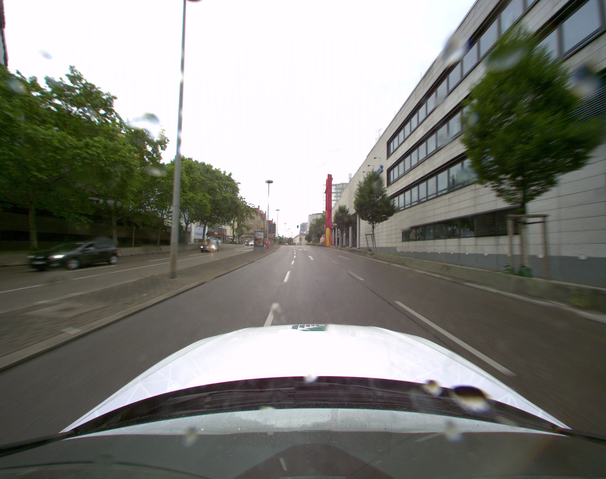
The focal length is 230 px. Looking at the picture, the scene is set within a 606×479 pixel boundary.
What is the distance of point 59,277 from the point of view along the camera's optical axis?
370 inches

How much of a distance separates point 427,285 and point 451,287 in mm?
653

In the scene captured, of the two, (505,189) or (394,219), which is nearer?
(505,189)

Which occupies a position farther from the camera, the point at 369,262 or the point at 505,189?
the point at 369,262

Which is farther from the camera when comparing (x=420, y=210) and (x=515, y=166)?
(x=420, y=210)

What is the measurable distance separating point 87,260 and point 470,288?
18.3 m

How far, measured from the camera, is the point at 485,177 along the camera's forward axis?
7.52 meters

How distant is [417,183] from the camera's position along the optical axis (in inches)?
862

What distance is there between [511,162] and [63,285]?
47.3 feet

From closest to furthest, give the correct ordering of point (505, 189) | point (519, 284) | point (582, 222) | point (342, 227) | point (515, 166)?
point (519, 284) → point (515, 166) → point (505, 189) → point (582, 222) → point (342, 227)

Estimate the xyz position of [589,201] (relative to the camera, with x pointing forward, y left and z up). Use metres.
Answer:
(8.58, -10.67, 1.37)

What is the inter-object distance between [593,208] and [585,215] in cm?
35

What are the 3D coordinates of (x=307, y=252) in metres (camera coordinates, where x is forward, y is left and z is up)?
(30.28, -0.02, -1.84)

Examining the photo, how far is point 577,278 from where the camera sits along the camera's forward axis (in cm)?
889

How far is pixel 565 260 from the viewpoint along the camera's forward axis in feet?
30.5

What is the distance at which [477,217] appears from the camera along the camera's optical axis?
13.8 metres

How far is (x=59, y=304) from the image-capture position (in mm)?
4790

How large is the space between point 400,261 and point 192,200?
2948 centimetres

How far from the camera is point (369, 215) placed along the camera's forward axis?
2120 cm

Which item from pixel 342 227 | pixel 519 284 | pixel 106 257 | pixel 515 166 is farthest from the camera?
pixel 342 227

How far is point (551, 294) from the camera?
531 centimetres

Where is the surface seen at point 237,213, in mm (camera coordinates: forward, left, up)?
(46656, 14357, 5069)

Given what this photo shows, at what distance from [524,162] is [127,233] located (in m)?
45.2
